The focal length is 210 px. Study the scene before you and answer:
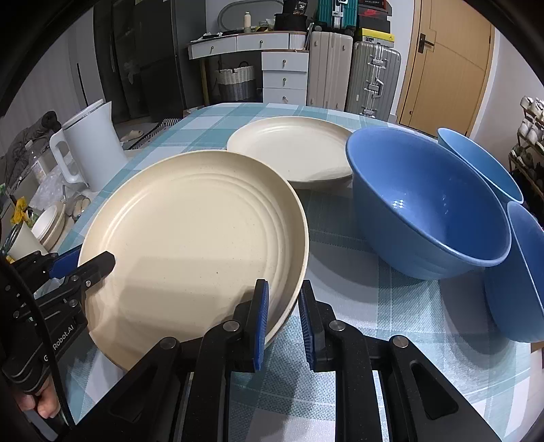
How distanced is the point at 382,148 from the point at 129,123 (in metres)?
3.07

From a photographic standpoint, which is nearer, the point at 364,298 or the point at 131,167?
the point at 364,298

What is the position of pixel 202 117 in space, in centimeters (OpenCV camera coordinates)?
(-20.6, -29.3, 44.4)

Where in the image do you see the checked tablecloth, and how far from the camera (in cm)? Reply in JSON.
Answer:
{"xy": [391, 305], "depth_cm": 16.2}

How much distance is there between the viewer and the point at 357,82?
1.28 metres

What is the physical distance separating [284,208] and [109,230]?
17.5 cm

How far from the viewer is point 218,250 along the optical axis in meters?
0.16

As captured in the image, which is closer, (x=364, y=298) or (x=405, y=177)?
(x=364, y=298)

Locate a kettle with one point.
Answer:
(91,146)

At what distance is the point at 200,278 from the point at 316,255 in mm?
108

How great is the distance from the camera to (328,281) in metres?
0.18

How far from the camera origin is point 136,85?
1.50 meters

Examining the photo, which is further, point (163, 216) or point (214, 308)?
point (163, 216)

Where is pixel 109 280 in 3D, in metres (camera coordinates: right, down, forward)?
(-0.157, 0.043, 0.135)

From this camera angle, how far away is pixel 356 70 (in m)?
1.21

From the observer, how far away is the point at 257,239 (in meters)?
0.16

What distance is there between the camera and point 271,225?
0.547ft

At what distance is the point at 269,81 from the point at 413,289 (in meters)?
1.90

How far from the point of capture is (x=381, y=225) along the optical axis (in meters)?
0.13
